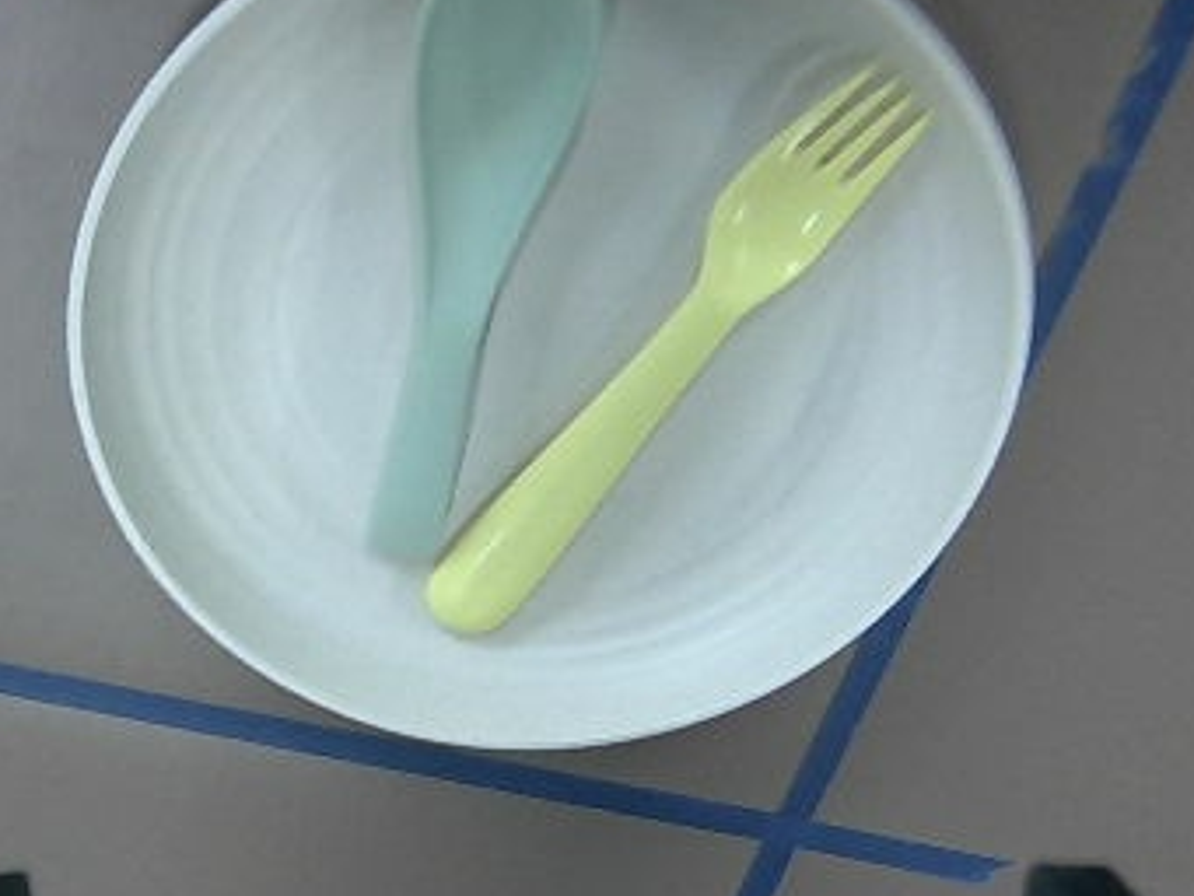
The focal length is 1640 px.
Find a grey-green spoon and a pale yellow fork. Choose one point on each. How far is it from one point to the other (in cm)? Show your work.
Grey-green spoon: at (463, 204), depth ≈ 34.8 cm
Pale yellow fork: at (677, 344), depth ≈ 35.6 cm
Gap across the image ≈ 5.5 cm
Depth gap = 35.6 − 34.8 = 0.8 cm
Straight-line distance = √(gap across the image² + depth gap²) = √(5.5² + 0.8²) = 5.6 cm
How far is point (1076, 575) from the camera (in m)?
0.400
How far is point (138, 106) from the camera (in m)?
0.319
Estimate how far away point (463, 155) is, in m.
0.344
